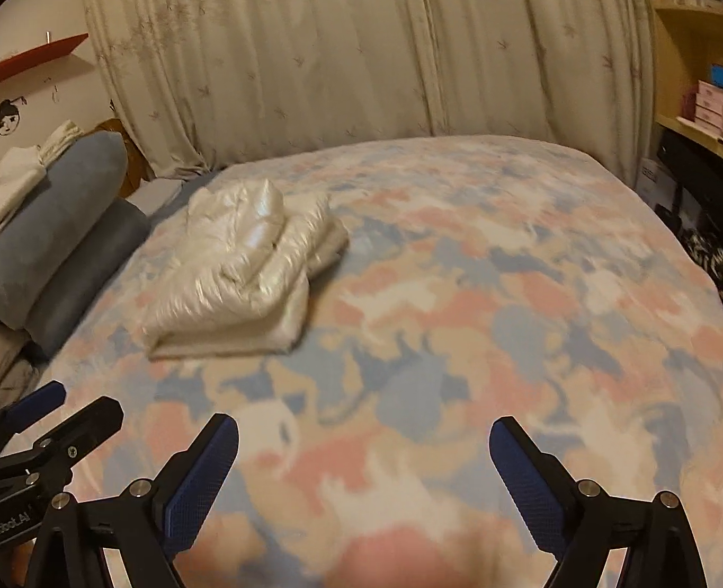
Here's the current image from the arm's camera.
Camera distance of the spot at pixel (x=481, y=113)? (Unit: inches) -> 53.5 in
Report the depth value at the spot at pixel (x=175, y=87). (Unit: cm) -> 143.4 cm
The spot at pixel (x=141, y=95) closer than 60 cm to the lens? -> No
